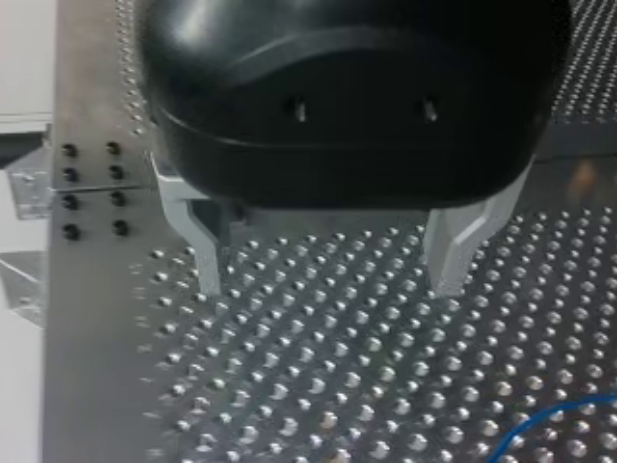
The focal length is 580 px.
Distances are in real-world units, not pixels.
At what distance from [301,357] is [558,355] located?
148 mm

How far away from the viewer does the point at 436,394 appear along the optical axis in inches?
12.13

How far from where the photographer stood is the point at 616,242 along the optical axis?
0.43 m

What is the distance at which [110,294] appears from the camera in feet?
1.07

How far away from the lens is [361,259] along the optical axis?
0.38 m

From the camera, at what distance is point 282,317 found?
0.33 meters

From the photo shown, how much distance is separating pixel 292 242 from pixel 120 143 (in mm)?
159

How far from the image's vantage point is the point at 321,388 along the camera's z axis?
0.993 ft

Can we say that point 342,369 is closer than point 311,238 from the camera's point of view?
Yes

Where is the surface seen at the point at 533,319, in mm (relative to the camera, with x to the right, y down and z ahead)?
(136, 53, 360)

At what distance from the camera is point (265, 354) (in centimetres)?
31.1

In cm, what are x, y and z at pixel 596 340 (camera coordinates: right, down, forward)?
(17.1, 6.5, 35.4)

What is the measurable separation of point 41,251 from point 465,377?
26.7 cm

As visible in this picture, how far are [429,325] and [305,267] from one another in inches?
3.24

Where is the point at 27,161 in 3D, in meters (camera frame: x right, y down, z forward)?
(-0.208, -0.052, 0.431)

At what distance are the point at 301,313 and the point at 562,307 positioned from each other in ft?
0.54

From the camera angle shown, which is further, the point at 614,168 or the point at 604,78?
the point at 604,78

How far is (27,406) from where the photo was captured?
28.3 cm

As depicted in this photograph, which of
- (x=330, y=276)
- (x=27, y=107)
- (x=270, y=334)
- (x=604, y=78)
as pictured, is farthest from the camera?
(x=604, y=78)

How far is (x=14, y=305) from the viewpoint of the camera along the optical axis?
345 millimetres

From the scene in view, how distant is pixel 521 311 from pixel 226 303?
18.0cm

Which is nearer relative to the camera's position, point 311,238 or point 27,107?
point 311,238

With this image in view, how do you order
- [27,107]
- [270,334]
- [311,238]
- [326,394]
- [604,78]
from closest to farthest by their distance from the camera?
[326,394] < [270,334] < [311,238] < [27,107] < [604,78]
